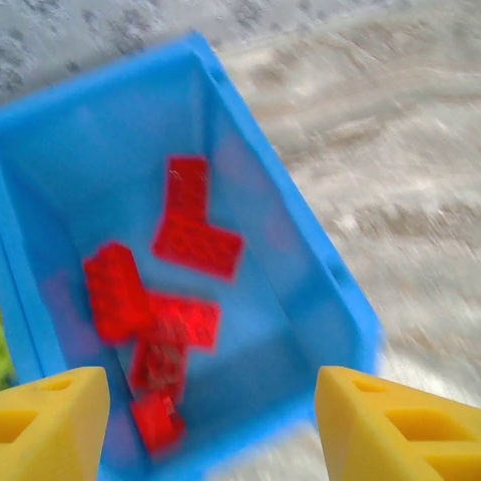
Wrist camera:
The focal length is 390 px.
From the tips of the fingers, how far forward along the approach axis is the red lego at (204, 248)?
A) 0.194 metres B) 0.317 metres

A) 0.194 metres

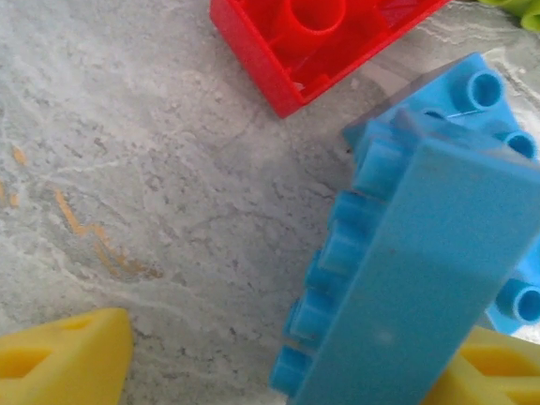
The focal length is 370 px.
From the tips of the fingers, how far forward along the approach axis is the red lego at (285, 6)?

0.012 metres

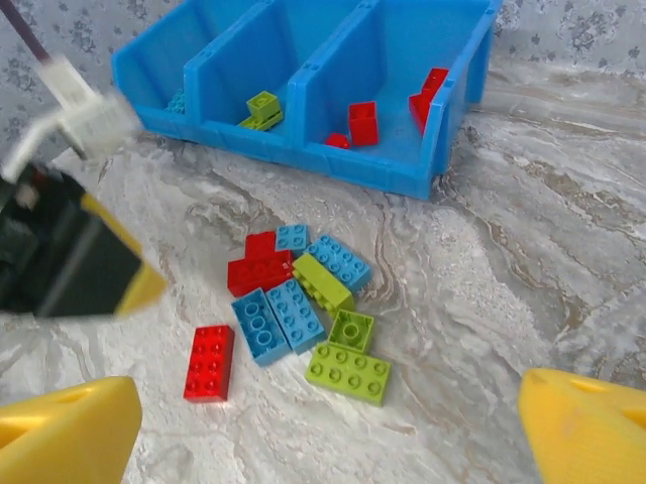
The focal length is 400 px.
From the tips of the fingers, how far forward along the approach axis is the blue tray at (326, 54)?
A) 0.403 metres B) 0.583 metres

A) 0.403 metres

